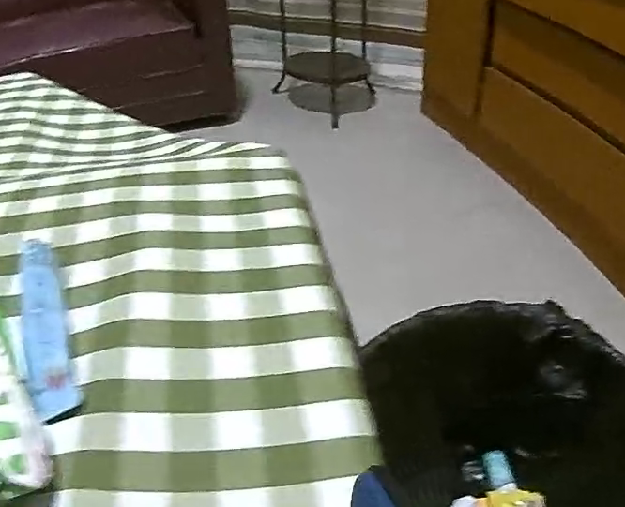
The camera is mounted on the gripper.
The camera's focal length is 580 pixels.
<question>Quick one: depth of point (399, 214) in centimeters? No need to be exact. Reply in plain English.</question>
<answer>I'd estimate 137 centimetres.</answer>
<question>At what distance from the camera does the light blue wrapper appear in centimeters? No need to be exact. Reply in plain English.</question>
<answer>The camera is 19 centimetres from the light blue wrapper.</answer>
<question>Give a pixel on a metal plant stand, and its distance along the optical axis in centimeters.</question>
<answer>(325, 66), 176 centimetres</answer>
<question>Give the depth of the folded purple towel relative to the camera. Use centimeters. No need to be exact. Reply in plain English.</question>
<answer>I can't spot any folded purple towel.</answer>
